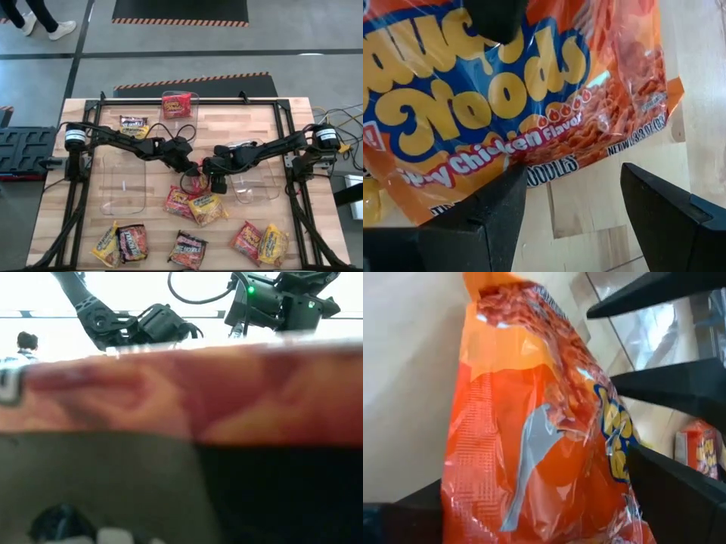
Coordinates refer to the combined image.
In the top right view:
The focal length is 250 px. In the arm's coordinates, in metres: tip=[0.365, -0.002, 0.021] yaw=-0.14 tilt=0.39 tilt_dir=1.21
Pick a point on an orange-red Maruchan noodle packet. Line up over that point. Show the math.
Orange-red Maruchan noodle packet: pixel (489, 98)
Where the gripper would land: (579, 177)
Offset right in the image ≈ -0.035 m
Offset up in the image ≈ 0.029 m
Image right, in the arm's axes = (cos(yaw), sin(yaw)) = (cos(-0.14), sin(-0.14)) = (0.990, -0.140)
Image up, in the arm's axes = (-sin(yaw), cos(yaw)) = (0.140, 0.990)
Move = offset right * image right + offset up * image up = -0.035 * (0.990, -0.140) + 0.029 * (0.140, 0.990) = (-0.031, 0.034) m
Goal = tip + move = (0.365, -0.002) + (-0.031, 0.034) = (0.334, 0.032) m
Length of the move = sqrt((-0.031)^2 + 0.034^2) = 0.046 m
Lined up already (within 0.02 m)? 0.046 >= 0.02, so no
